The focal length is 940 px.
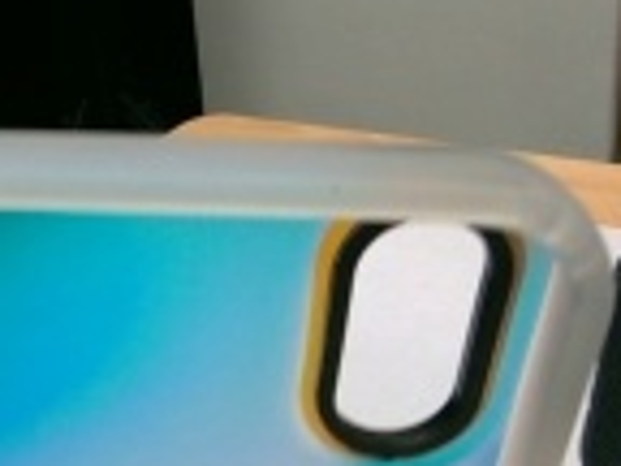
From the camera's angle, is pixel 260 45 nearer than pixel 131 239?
No

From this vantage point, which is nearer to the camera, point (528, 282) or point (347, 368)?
point (528, 282)

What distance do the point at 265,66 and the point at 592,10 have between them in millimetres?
568

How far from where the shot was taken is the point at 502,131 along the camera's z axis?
1617mm

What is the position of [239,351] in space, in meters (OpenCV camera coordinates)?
(-0.006, 0.010, 0.077)

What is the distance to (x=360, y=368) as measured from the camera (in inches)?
13.90

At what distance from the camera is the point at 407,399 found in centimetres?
33.8

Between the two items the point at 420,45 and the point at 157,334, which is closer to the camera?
the point at 157,334

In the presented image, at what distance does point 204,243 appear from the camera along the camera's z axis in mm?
71

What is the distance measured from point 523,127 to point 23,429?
5.138 ft

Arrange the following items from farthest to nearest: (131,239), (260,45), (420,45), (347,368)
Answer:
1. (260,45)
2. (420,45)
3. (347,368)
4. (131,239)

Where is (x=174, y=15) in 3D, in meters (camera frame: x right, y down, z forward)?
(-0.216, -0.346, 1.482)

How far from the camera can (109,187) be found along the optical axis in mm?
66

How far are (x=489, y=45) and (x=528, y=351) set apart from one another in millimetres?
1518

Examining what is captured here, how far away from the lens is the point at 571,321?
0.246ft

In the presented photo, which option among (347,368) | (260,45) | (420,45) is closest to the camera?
(347,368)

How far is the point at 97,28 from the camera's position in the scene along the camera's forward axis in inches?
58.16

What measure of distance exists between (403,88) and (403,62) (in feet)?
0.154

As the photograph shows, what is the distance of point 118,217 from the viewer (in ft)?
0.223

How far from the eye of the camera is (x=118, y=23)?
1.509 meters

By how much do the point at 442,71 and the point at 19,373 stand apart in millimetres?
1573

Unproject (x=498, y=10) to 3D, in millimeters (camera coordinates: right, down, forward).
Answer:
(269, -334, 1515)

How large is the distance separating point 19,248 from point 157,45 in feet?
4.932
